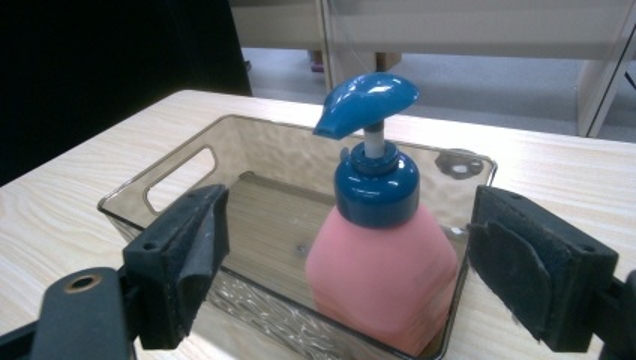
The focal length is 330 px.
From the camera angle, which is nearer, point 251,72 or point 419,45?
point 419,45

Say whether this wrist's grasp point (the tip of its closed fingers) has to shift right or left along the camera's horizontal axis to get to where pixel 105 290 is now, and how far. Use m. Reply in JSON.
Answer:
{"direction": "left", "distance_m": 0.047}

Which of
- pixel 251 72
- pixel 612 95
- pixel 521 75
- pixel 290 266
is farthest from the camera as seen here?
pixel 251 72

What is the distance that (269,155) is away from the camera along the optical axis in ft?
1.152

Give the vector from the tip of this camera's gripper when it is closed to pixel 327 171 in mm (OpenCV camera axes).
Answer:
(1, -15, 213)

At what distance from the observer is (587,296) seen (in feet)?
0.209

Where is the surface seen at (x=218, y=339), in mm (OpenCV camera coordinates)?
(-71, 115, 234)

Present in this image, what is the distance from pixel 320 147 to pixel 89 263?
0.248 m

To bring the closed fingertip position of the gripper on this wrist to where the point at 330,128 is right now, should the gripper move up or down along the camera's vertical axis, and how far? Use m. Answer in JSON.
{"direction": "up", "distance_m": 0.022}

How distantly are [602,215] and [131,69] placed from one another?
4.285ft

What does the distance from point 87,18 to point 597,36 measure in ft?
5.653

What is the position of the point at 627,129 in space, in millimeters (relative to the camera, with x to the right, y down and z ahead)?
(1327, -215, 1387)

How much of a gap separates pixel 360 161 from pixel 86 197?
15.86 inches

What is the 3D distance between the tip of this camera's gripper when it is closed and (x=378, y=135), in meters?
0.032

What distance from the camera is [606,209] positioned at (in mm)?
274

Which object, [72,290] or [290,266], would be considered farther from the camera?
[290,266]

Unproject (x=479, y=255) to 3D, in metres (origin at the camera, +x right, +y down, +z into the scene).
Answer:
(0.046, 0.022, 0.093)

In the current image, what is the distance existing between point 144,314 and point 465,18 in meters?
1.586

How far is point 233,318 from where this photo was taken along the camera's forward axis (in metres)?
0.244

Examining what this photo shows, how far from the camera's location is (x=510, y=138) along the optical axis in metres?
0.371

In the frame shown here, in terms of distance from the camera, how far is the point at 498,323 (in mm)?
214

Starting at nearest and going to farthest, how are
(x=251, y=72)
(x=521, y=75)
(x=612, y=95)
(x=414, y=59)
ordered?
(x=612, y=95) → (x=521, y=75) → (x=414, y=59) → (x=251, y=72)

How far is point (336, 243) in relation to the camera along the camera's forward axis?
0.151 metres

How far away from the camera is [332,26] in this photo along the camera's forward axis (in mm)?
1582

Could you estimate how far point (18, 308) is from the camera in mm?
281

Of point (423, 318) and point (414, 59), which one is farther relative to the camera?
point (414, 59)

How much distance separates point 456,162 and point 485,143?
15.9 cm
